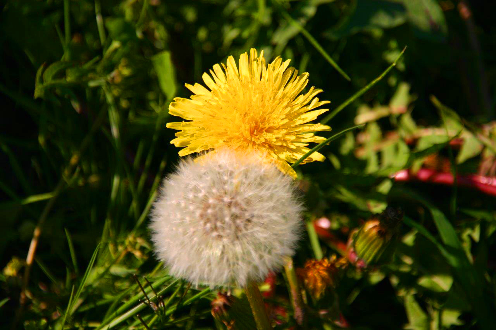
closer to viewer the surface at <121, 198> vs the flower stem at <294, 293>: the flower stem at <294, 293>
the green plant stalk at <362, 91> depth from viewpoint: 15.7 centimeters
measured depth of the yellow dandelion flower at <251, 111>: 16.0 centimeters
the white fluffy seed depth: 13.8 centimeters
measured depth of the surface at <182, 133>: 16.5 centimeters
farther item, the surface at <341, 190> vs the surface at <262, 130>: the surface at <341, 190>
